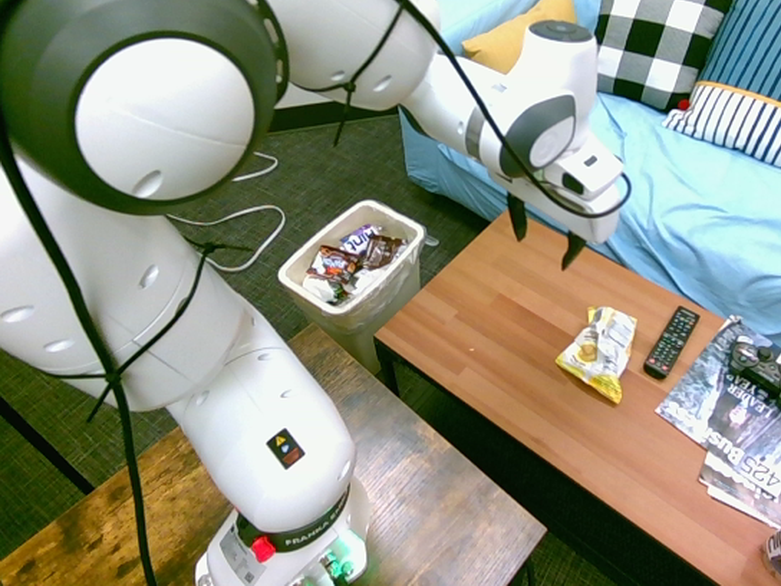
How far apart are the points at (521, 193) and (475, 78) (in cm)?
22.5
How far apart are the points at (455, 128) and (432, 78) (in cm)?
5.9
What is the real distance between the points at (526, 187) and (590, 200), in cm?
11.8
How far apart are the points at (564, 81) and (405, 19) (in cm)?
26.4
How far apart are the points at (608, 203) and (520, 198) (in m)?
0.15
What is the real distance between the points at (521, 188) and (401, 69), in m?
0.41
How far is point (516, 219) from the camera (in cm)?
82.9
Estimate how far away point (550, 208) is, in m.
0.74
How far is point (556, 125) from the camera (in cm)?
56.7
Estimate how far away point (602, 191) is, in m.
0.67
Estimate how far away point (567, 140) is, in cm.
60.1
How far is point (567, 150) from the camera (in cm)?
65.0
